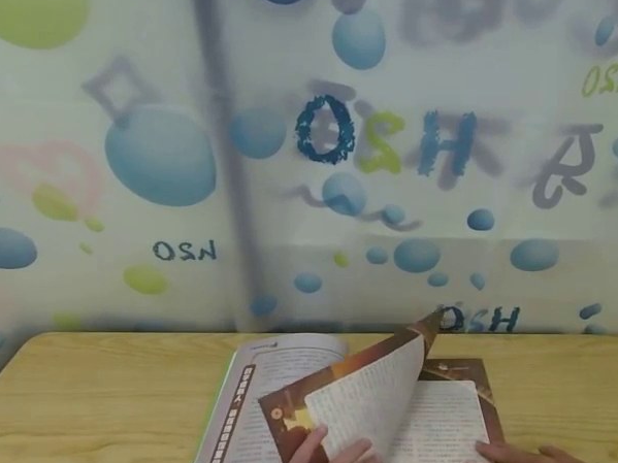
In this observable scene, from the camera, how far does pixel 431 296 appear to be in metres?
0.653

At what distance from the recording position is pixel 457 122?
0.497 m

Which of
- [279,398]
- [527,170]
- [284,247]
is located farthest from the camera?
[284,247]

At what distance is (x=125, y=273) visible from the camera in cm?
67.3

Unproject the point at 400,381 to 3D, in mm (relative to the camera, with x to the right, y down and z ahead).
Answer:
(101, 185, 528)

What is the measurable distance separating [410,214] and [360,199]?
0.209 feet

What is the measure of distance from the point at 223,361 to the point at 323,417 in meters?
0.229

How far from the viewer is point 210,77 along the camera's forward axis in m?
0.503

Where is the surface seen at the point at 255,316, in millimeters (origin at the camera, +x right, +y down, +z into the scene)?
(-75, 134, 710)

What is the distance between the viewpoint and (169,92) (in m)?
0.516

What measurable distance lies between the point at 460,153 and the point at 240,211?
0.880 feet

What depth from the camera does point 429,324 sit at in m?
0.579

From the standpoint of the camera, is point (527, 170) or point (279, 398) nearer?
point (279, 398)

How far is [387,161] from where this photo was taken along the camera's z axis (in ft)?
1.775

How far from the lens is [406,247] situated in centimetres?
60.3

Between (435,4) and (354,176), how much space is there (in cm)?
21.1

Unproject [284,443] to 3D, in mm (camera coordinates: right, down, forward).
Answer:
(-20, 206, 427)

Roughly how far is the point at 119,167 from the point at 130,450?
34.7cm

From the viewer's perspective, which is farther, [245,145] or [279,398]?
[245,145]

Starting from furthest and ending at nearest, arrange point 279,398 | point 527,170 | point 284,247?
point 284,247, point 527,170, point 279,398

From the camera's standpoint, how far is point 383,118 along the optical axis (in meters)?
0.518

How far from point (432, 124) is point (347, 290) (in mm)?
281
